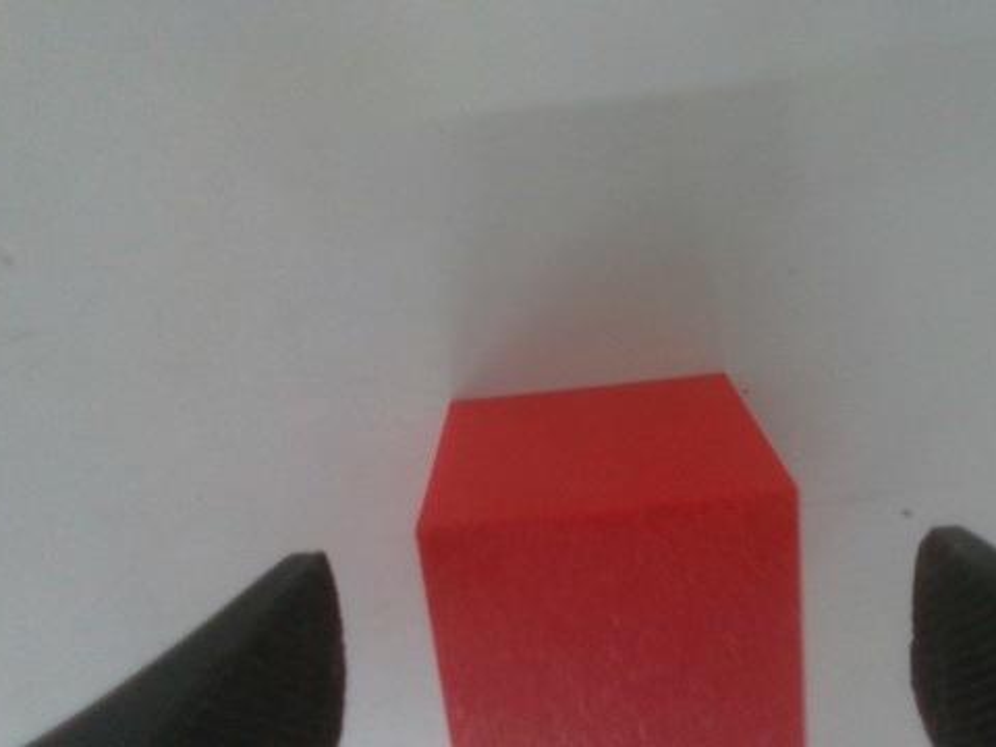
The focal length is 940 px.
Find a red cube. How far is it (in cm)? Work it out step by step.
Location: (609, 526)
Edge pixels: (423, 571), (798, 558)
Size in the image = sqrt((798 - 423)**2 + (571 - 558)**2) = 375 px
Actual size ~ 4.8 cm
Depth = focal length * actual size / size in the image = 940 * 4.8 / 375 = 12.0 cm
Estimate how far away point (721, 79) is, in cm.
15.2
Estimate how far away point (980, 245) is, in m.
0.16
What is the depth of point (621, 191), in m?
0.16
